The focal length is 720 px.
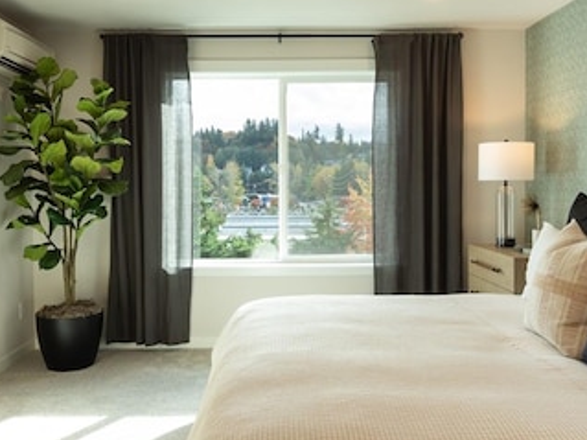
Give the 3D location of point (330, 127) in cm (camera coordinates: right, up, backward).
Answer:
(28, 70, -559)

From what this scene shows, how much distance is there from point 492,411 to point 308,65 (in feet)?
13.7

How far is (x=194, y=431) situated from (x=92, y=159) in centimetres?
331

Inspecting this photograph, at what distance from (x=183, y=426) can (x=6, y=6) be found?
9.67 ft

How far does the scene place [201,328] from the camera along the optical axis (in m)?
5.42

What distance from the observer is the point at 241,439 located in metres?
1.42

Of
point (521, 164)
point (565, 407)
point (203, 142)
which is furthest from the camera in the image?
point (203, 142)

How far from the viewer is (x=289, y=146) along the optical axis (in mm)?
5590

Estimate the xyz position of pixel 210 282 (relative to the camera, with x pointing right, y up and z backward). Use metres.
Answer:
(-0.63, -0.48, -5.42)

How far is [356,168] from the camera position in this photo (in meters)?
5.59

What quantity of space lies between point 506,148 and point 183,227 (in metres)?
2.32

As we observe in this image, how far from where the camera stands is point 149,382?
175 inches

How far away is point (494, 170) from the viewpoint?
4.63 metres

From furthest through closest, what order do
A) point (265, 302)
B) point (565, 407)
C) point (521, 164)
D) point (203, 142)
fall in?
1. point (203, 142)
2. point (521, 164)
3. point (265, 302)
4. point (565, 407)

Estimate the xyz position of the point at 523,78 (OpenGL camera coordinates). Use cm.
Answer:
(171, 105, -545)

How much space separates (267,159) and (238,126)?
0.34 meters

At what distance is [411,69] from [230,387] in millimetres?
3925

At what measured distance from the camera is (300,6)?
15.5 feet

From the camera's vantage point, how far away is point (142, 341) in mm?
5230

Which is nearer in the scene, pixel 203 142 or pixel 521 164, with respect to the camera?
pixel 521 164

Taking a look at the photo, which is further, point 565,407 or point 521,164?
point 521,164

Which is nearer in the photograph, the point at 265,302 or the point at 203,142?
the point at 265,302

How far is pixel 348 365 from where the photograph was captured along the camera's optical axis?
1.99 meters
